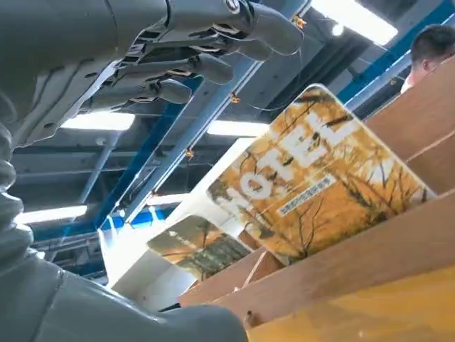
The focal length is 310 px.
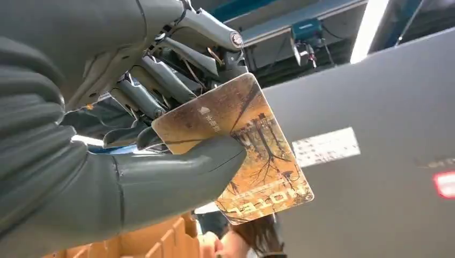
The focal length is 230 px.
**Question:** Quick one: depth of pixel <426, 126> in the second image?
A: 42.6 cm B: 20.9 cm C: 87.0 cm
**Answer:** B: 20.9 cm

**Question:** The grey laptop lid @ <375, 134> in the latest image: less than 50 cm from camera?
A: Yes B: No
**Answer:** A: Yes

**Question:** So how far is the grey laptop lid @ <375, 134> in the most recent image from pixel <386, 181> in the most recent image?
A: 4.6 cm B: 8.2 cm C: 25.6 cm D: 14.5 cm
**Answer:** A: 4.6 cm

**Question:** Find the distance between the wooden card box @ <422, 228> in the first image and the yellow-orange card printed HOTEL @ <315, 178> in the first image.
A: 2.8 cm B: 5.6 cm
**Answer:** A: 2.8 cm

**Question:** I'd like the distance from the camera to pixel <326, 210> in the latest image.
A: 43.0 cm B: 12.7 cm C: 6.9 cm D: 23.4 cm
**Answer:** D: 23.4 cm

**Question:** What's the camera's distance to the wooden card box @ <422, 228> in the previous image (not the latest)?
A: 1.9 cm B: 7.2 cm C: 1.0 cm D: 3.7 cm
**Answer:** B: 7.2 cm

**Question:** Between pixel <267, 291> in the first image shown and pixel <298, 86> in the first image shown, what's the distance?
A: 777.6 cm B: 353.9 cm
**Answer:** B: 353.9 cm

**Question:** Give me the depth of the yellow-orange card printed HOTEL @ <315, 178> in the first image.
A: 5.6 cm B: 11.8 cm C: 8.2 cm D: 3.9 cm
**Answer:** C: 8.2 cm

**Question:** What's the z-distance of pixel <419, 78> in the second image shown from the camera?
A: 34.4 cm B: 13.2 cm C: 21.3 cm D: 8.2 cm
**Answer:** C: 21.3 cm

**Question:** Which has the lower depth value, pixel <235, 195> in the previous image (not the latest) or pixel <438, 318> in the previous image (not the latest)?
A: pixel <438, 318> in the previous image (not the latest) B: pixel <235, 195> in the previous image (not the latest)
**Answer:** A: pixel <438, 318> in the previous image (not the latest)

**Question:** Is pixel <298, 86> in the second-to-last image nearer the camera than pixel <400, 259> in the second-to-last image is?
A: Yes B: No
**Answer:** B: No

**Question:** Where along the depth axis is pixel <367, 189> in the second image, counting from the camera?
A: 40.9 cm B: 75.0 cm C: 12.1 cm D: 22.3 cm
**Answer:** D: 22.3 cm

